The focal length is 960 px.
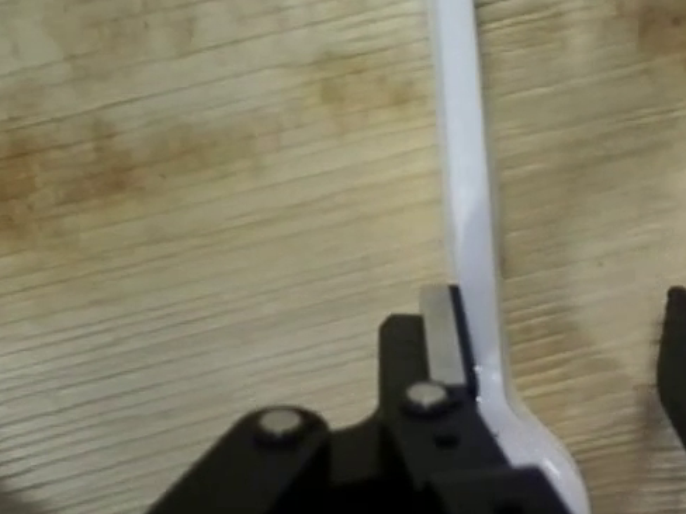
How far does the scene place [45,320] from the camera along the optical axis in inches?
7.83

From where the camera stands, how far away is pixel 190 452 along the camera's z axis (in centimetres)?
20.8

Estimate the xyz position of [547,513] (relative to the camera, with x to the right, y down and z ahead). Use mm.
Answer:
(20, 25, 95)

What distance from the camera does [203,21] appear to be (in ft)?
0.554

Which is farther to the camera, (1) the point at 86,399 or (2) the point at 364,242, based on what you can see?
(1) the point at 86,399

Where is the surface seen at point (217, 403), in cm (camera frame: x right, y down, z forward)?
(-2.6, 3.0, 20.2)

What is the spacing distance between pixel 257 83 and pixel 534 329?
7.0 centimetres

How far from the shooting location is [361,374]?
0.637ft

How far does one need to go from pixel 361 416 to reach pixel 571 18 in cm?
9.0

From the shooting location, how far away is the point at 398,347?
0.143 metres

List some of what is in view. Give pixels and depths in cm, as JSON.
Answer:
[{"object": "white spoon", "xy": [458, 66], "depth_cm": 16.0}]

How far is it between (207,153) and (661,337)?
0.288 ft

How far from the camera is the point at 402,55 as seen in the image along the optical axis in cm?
16.5

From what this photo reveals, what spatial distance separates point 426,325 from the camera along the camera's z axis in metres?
0.148

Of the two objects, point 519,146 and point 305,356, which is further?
point 305,356

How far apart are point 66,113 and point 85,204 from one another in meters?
0.018

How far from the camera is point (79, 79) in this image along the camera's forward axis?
17.7cm
